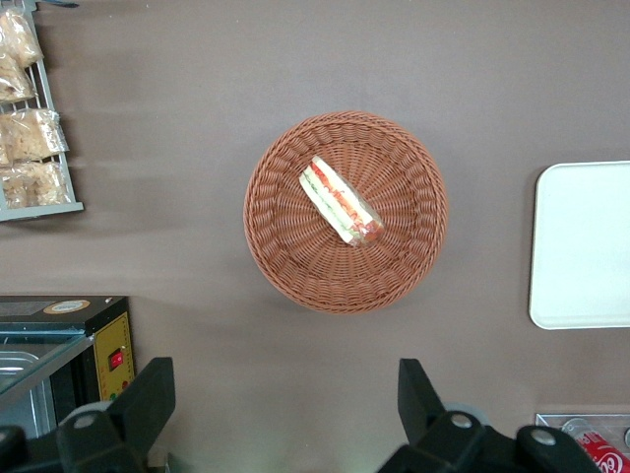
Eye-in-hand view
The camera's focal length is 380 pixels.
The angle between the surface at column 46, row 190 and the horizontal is 17 degrees.
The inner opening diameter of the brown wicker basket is 27.3cm.
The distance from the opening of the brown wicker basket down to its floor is 4.8cm.
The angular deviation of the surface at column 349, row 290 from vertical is 41 degrees.
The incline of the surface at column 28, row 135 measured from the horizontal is 13 degrees.
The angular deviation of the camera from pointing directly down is 10 degrees.
